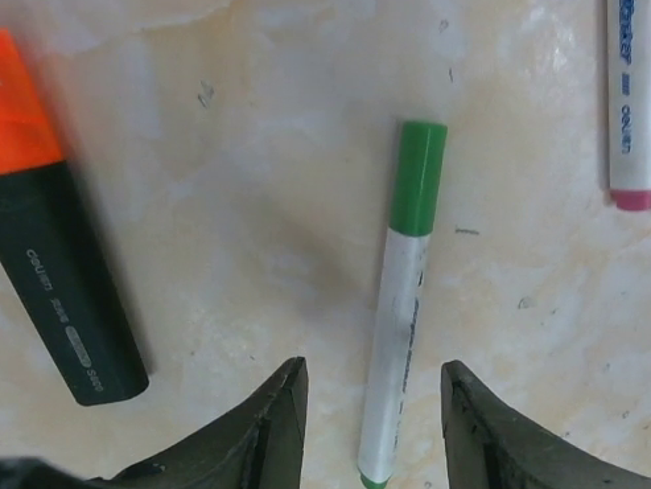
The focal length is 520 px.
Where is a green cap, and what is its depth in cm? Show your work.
Location: (417, 165)
Edges: (409, 236), (425, 122)
Apparent span = sqrt((425 - 409)^2 + (236 - 122)^2) = 115 px
Actual span: about 3.0 cm
Distance = focal length * actual span / apparent span = 520 * 3.0 / 115 = 13.6 cm
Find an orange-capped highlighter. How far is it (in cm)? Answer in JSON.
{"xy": [1, 143], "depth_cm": 12.8}
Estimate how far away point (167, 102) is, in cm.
13.9
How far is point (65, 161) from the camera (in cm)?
13.9
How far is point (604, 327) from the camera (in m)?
0.168
